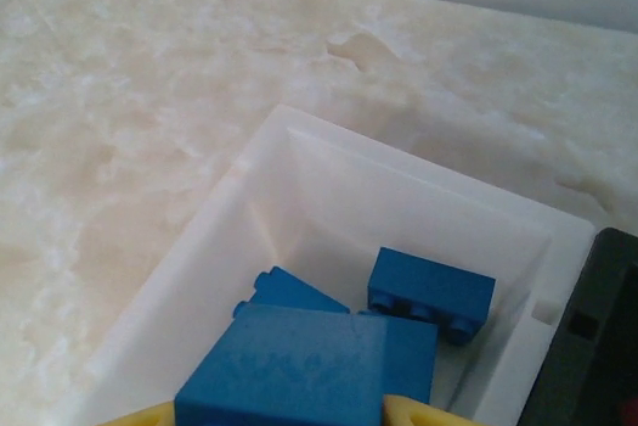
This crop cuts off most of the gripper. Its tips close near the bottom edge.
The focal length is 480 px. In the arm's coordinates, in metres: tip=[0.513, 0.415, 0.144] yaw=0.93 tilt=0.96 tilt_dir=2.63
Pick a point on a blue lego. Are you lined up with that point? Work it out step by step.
Blue lego: pixel (287, 390)
Spot straight below the gripper: (282, 423)
Error right in the picture ≈ 0.004 m
Error up in the picture ≈ 0.003 m
Picture right, in the arm's axes = (cos(yaw), sin(yaw)) = (cos(0.93), sin(0.93)) = (0.598, 0.802)
Picture up, in the arm's axes = (-sin(yaw), cos(yaw)) = (-0.802, 0.598)
Move = error right * picture right + error up * picture up = 0.004 * (0.598, 0.802) + 0.003 * (-0.802, 0.598) = (0.000, 0.005) m
Goal = tip + move = (0.513, 0.415) + (0.000, 0.005) = (0.513, 0.420) m
Distance to move = sqrt(0.000^2 + 0.005^2) = 0.005 m
Lined up (within 0.02 m)? 0.005 < 0.02, so yes
